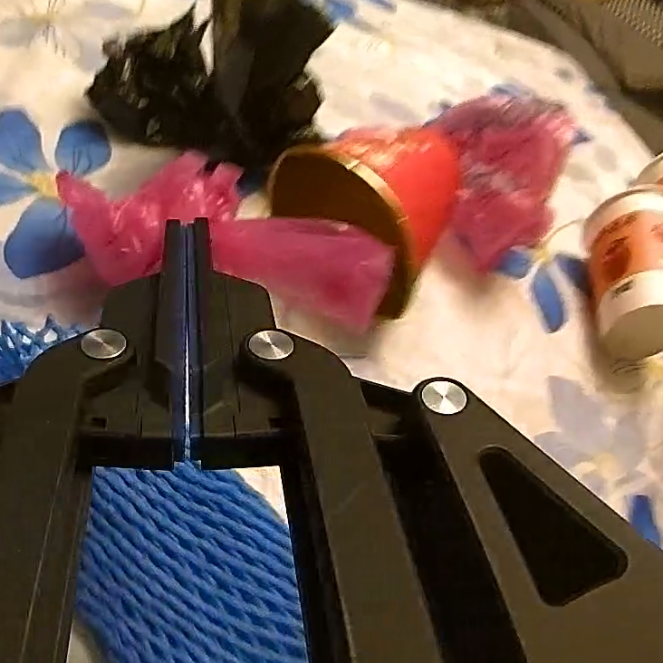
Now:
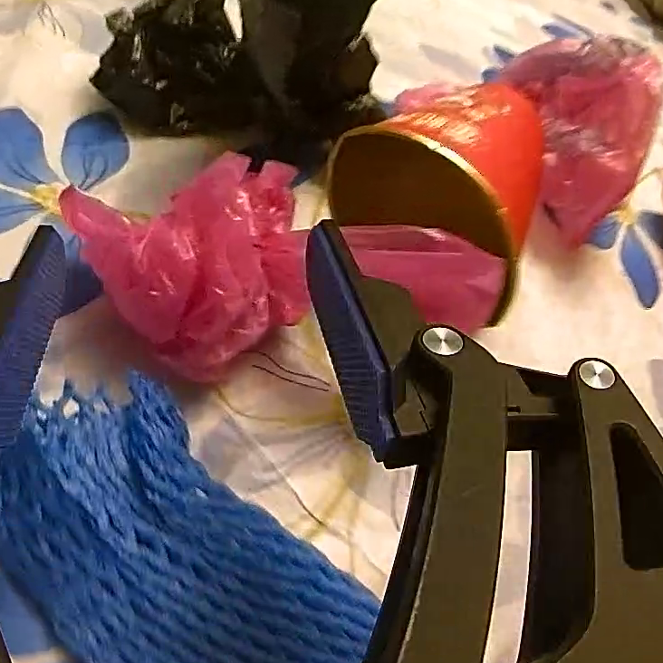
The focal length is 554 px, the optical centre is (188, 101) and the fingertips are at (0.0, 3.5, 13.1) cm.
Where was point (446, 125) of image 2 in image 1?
[367, 152]
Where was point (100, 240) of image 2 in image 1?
[86, 209]
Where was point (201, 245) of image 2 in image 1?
[163, 218]
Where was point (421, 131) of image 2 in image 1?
[345, 155]
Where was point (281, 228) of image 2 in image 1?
[226, 217]
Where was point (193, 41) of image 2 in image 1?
[173, 70]
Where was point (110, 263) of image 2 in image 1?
[93, 228]
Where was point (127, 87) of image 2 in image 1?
[114, 103]
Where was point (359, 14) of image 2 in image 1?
[300, 60]
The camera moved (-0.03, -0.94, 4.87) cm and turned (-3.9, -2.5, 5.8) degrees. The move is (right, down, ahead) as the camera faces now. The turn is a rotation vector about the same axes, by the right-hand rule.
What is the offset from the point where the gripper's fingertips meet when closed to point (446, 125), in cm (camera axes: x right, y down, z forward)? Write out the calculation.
Match in image 1: (367, 152)
Lens distortion: too large to triangulate
Depth ≈ 16.6 cm
Right of the camera ≈ 8.4 cm
Down from the camera ≈ 0.8 cm
From the fingertips = (right, down, depth) - fingertips = (8.4, 0.8, 16.6) - (0.0, 3.5, 13.1) = (8.4, -2.7, 3.5) cm
Is that point where the fingertips would close? no
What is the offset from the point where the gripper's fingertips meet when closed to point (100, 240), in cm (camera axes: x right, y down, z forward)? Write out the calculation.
Match in image 1: (86, 209)
Lens distortion: small
Without the rotation = (86, 209) rotated by (3.9, 2.5, -5.8) degrees = (121, 178)
Disparity in y = 178 - 240 = -62 px
Pixels from centre = 178 - 101 = 77 px
Depth = (focal length · move down - pixels from centre · move ahead) / disparity = (554 · (-0.94) - 77 · 4.87) / (-62) = (-520.76 - 374.99) / (-62) = -895.75 / (-62) = 14.4 cm
Right of the camera ≈ -2.4 cm
Down from the camera ≈ 3.8 cm
From the fingertips = (right, down, depth) - fingertips = (-2.4, 3.8, 14.4) - (0.0, 3.5, 13.1) = (-2.4, 0.3, 1.3) cm
Is that point where the fingertips would close? maybe
